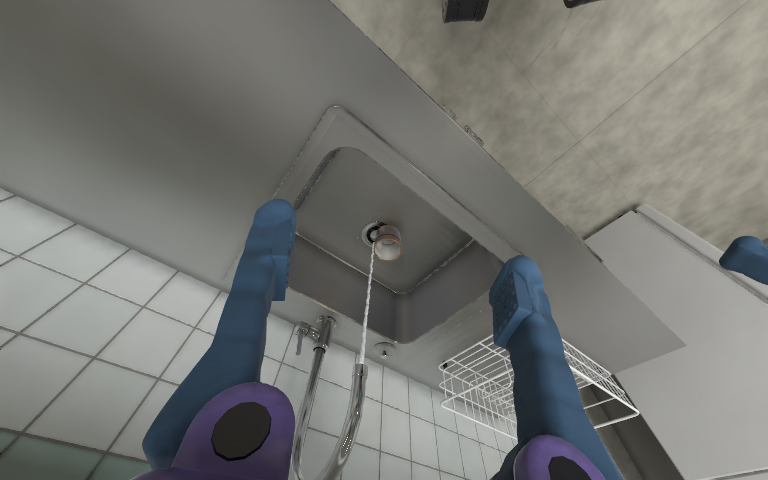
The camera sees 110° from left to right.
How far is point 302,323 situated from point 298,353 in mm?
100

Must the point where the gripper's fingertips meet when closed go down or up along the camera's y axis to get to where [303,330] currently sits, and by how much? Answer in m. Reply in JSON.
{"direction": "down", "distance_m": 0.207}

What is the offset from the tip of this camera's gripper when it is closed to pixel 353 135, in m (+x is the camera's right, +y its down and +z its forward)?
(-0.056, -0.174, 0.300)

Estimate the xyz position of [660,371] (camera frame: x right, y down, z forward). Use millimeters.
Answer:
(1066, 507, 1045)

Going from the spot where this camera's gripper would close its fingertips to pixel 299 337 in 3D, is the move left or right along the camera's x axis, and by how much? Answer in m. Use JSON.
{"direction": "left", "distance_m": 0.195}

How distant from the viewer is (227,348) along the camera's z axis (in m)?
0.06

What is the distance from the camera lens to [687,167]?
1.35m

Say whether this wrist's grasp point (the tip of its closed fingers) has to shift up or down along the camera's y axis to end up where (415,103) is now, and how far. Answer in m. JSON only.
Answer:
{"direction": "up", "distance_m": 0.211}

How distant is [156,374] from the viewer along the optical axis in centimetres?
48.4

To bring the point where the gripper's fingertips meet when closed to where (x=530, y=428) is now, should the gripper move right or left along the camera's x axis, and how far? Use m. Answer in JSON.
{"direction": "right", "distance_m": 0.032}

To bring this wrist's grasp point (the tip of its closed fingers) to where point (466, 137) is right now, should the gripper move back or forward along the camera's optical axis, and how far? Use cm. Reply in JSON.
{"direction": "forward", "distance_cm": 29.9}

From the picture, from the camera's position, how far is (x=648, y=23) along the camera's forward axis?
1041 millimetres

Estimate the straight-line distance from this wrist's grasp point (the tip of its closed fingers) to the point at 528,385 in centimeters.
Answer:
7.5

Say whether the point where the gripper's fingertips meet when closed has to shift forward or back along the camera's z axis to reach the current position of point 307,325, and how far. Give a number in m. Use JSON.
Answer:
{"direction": "forward", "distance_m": 0.514}

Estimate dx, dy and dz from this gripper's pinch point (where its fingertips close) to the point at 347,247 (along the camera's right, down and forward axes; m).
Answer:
(-0.113, 0.016, 0.649)

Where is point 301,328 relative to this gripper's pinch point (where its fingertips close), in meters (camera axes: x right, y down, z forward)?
(-0.201, 0.202, 0.501)

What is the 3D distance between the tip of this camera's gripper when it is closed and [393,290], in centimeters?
76.1

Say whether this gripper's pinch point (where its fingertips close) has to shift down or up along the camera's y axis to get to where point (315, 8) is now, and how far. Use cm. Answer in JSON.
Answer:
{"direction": "up", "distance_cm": 30.3}
